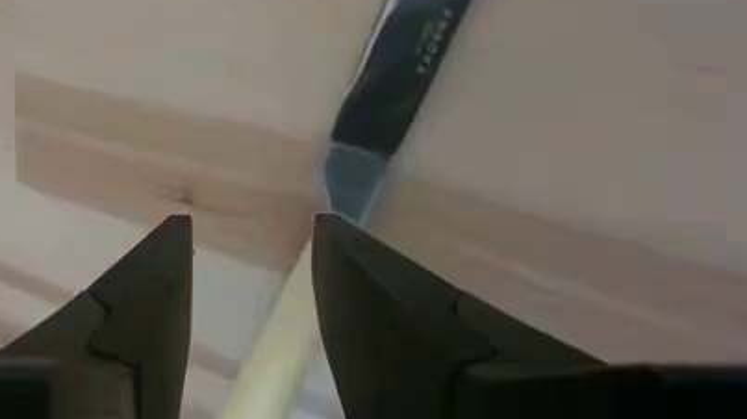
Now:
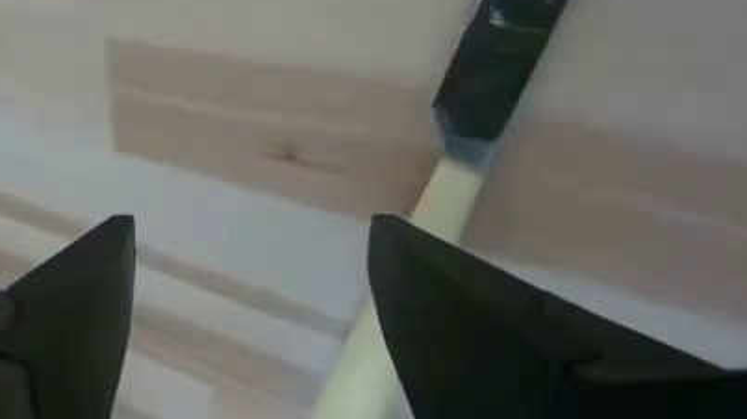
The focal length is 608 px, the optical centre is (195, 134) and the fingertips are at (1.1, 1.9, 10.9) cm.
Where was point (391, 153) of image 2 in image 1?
[278, 202]
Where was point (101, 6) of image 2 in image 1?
[9, 39]
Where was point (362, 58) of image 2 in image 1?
[253, 111]
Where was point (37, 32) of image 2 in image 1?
out of view
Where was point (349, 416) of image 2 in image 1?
out of view
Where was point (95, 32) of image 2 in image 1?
[2, 64]
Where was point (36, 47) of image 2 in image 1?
out of view
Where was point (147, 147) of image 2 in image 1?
[48, 180]
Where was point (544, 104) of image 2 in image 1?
[418, 160]
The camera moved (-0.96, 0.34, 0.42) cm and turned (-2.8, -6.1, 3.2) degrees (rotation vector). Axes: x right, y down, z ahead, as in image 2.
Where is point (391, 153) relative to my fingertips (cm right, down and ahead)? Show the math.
Match in image 1: (278, 202)
Lens distortion: small
With the camera's turn undone = (278, 202) rotated by (2.8, 6.1, -3.2) degrees = (348, 167)
Parallax in x = 348 − 391 = -43 px
Pixels from centre = 348 − 195 = 153 px
Depth = (focal length × move right − pixels from centre × move ahead) ÷ parallax = (608 × (-0.96) − 153 × 0.42) ÷ (-43) = (-583.68 − 64.26) ÷ (-43) = -647.94 ÷ (-43) = 15.1 cm
Right of the camera = (x − centre x) × depth ÷ focal length = (391 − 195) × 15.1 ÷ 608 = 4.9 cm
Down from the camera = (y − centre y) × depth ÷ focal length = (153 − 134) × 15.1 ÷ 608 = 0.5 cm
Offset = (right, down, depth) − fingertips = (4.9, 0.5, 15.1) − (1.1, 1.9, 10.9) = (3.8, -1.4, 4.2) cm
Between the fingers? no
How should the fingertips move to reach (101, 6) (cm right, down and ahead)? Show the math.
Match in image 1: (9, 39)
Lens distortion: small
With the camera's turn undone = (9, 39) rotated by (2.8, 6.1, -3.2) degrees = (71, 20)
Parallax in x = 71 − 101 = -30 px
Pixels from centre = 71 − 195 = -124 px
Depth = (focal length × move right − pixels from centre × move ahead) ÷ parallax = (608 × (-0.96) − (-124) × 0.42) ÷ (-30) = (-583.68 − (-52.08)) ÷ (-30) = -531.6 ÷ (-30) = 17.7 cm
Right of the camera = (x − centre x) × depth ÷ focal length = (101 − 195) × 17.7 ÷ 608 = -2.7 cm
Down from the camera = (y − centre y) × depth ÷ focal length = (6 − 134) × 17.7 ÷ 608 = -3.7 cm
Offset = (right, down, depth) − fingertips = (-2.7, -3.7, 17.7) − (1.1, 1.9, 10.9) = (-3.8, -5.6, 6.8) cm
Between the fingers? no
